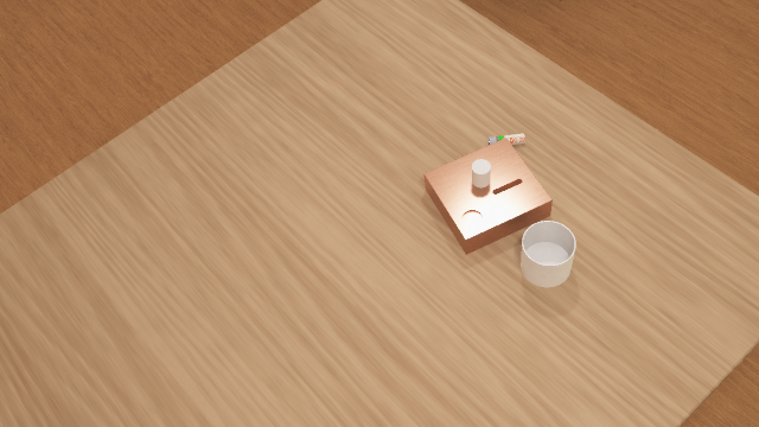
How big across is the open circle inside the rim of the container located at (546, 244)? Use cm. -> 6
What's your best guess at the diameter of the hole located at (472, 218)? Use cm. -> 3
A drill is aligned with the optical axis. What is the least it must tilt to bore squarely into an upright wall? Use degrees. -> 56
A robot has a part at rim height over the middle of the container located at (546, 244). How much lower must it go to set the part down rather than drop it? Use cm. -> 5
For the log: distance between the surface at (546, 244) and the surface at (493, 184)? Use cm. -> 10
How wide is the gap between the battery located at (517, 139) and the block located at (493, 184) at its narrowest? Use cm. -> 1
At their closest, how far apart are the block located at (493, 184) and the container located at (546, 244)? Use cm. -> 3
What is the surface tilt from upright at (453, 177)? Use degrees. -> 90
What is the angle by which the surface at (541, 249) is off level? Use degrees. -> 1
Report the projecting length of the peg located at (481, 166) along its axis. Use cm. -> 3
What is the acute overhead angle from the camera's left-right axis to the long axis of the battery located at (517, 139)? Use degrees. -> 3
